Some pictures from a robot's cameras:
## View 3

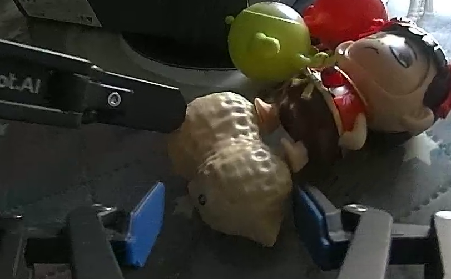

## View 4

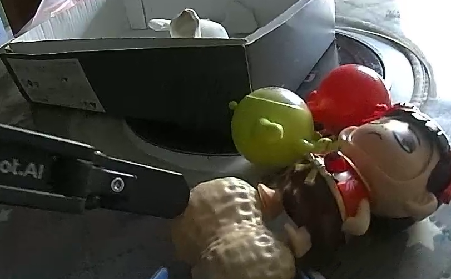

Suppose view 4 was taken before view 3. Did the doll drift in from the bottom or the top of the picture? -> the bottom
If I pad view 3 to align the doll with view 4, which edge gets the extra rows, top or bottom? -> top
